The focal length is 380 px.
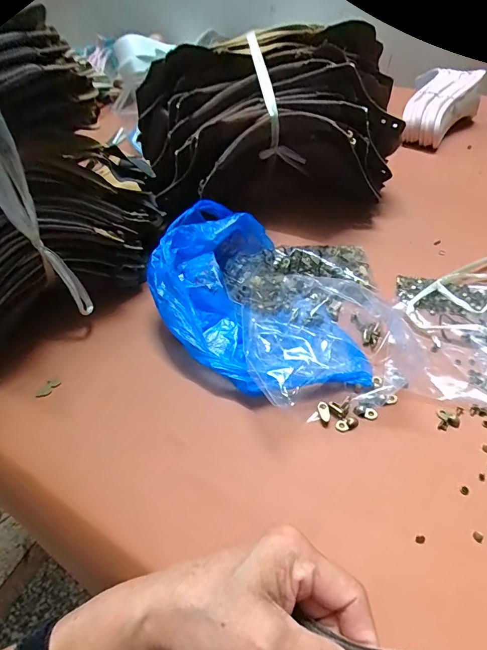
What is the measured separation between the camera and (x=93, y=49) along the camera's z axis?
1.09 metres

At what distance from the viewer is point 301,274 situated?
0.42 m

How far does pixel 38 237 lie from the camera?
359mm

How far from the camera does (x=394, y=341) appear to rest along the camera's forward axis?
0.36 metres

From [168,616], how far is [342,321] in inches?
11.25

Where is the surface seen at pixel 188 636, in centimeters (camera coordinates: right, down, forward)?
(-2.5, 14.3, 17.6)

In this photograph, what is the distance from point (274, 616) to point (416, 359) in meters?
0.24

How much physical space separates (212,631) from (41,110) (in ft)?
1.13

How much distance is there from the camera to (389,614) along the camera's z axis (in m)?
0.24

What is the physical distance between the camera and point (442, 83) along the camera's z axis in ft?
2.13

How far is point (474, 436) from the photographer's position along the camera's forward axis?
0.30 m

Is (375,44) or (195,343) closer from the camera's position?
(195,343)

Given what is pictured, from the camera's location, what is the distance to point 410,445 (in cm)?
29.9

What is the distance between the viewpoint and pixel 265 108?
45.5 cm

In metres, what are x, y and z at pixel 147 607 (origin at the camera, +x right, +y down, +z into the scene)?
(-0.047, 0.139, 0.188)

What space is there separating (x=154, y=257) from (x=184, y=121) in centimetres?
19.1

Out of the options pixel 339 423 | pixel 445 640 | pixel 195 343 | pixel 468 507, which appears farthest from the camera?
pixel 195 343

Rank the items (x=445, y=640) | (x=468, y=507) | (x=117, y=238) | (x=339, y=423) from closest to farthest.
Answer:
(x=445, y=640)
(x=468, y=507)
(x=339, y=423)
(x=117, y=238)

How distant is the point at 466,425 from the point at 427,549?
0.339 feet

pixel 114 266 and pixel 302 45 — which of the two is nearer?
pixel 114 266

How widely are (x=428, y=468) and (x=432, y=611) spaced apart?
8.8cm

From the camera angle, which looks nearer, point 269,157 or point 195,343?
point 195,343

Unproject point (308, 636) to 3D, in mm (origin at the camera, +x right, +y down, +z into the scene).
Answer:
(30, 144, 178)
